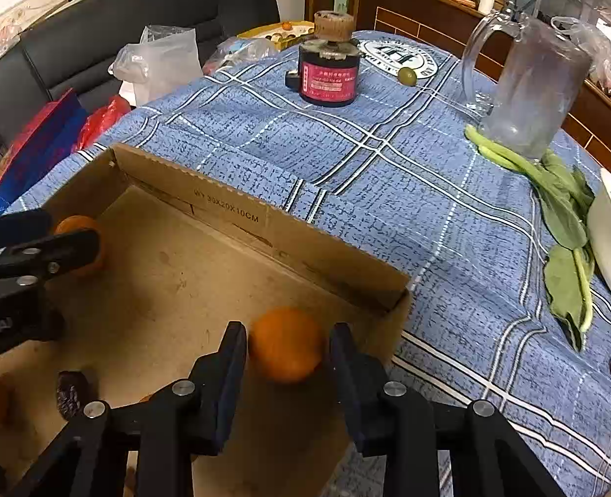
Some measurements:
Say how far the tablecloth at (389, 168) is from the cardboard box at (261, 227). In centimetres, please. Answer: Best guess: 12.2 centimetres.
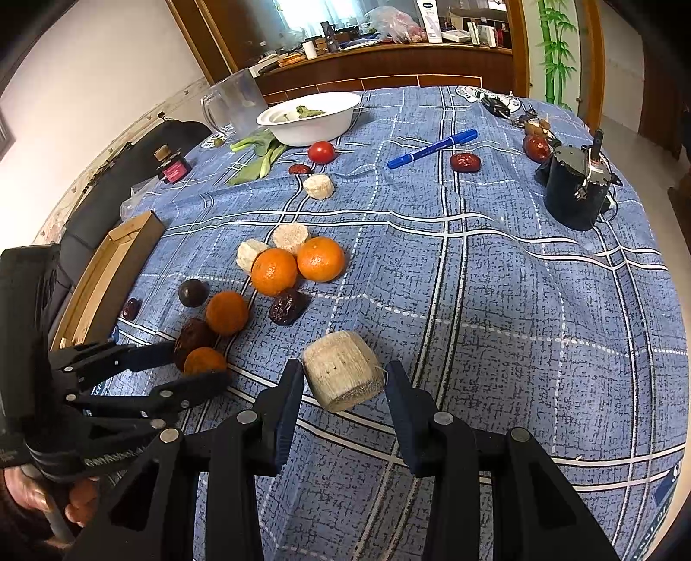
Say how far the surface at (548, 243) is from the blue pen at (432, 149). In centimetres, please. Answer: Best guess: 16.9 centimetres.
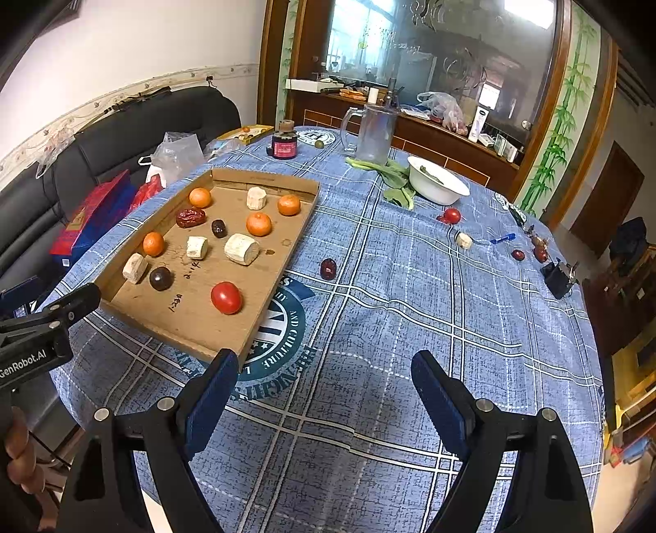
Say how far the white bowl at (438, 187) is from the red tomato at (226, 298). In centimetres, please. Answer: Best guess: 42.1 centimetres.
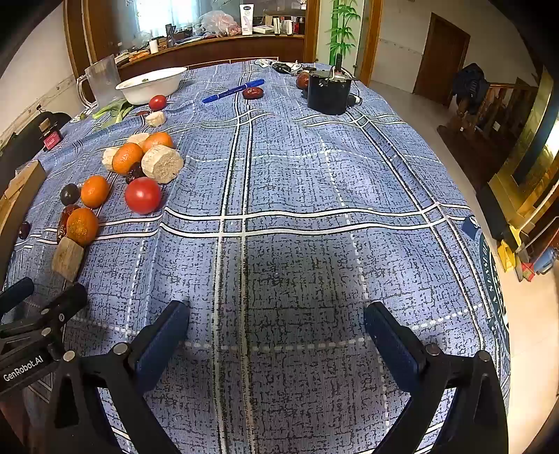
Say how far the black container at (328, 92) is from the tomato at (143, 195). In centimetres, please. Answer: Best guess: 23.9 centimetres.
